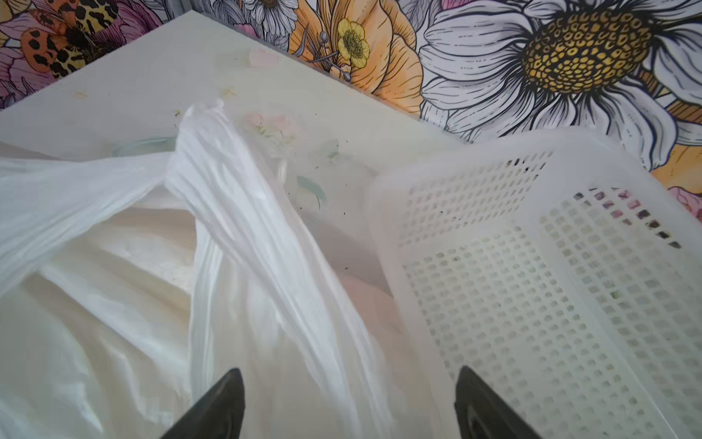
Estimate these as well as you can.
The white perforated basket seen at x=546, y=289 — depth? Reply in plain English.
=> The image puts the white perforated basket seen at x=546, y=289 at a depth of 28.3 centimetres.
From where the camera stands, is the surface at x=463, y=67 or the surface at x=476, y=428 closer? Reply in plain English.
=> Weighing the surface at x=463, y=67 against the surface at x=476, y=428 for camera distance, the nearer is the surface at x=476, y=428.
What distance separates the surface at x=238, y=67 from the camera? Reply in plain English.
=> The distance between the lens and the surface at x=238, y=67 is 43.3 centimetres.
